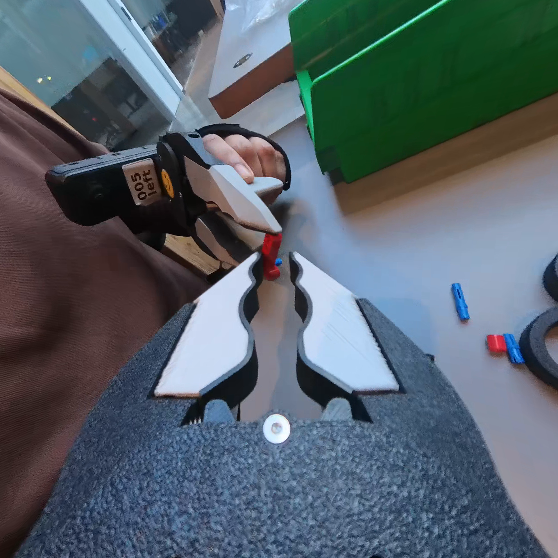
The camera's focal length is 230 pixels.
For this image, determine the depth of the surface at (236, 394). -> 0.071 m
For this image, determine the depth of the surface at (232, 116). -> 0.380 m
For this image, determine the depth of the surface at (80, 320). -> 0.197 m
